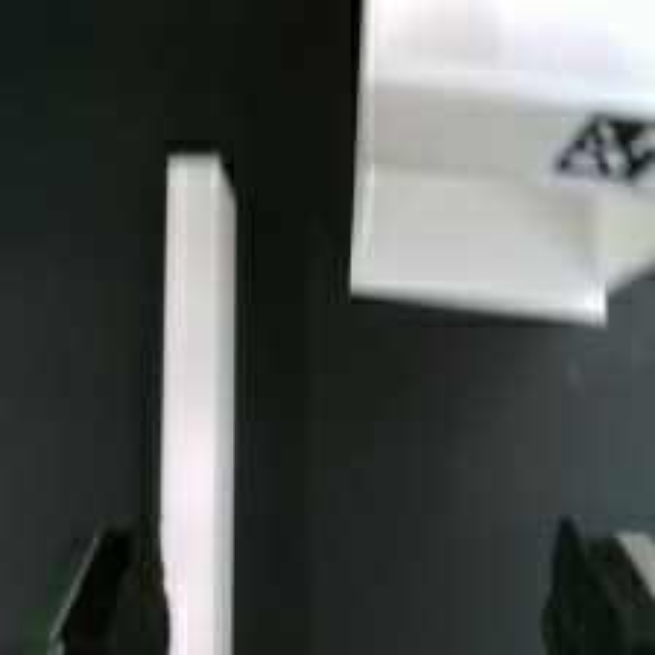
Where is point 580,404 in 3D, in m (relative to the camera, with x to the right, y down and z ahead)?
(0.108, 0.020, 0.203)

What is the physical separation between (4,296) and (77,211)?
39 mm

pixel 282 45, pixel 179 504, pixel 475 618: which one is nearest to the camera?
pixel 179 504

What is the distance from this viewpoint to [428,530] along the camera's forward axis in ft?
0.65

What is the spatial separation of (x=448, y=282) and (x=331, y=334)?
5.5 cm

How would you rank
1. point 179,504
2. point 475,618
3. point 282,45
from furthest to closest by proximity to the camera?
1. point 282,45
2. point 475,618
3. point 179,504

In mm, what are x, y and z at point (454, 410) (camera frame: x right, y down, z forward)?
(54, 22, 203)

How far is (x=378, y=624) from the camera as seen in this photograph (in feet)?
0.64

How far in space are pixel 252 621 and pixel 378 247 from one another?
107 mm

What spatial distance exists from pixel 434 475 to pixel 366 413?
0.107ft

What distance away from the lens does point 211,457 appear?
6.87 inches

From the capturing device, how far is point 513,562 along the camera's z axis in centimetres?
19.7

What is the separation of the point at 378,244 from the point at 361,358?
30 millimetres

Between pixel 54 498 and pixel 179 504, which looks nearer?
pixel 179 504

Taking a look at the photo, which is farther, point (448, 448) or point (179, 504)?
point (448, 448)

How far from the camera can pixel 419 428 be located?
203mm

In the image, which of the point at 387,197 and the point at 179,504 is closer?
the point at 179,504

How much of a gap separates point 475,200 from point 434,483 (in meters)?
0.07

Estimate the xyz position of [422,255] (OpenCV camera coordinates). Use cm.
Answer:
(4.1, -1.7, 20.9)

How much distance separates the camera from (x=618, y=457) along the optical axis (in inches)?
7.89

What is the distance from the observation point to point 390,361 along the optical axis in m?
0.21

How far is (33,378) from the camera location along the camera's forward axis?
207mm

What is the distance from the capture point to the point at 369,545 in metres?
0.20
